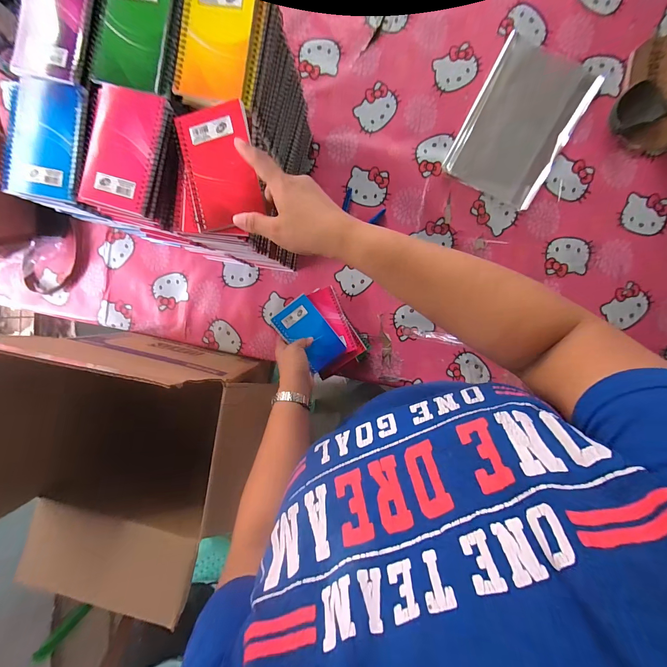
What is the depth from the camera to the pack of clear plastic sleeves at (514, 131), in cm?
56.0
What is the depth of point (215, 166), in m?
0.349
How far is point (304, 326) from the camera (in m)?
0.573
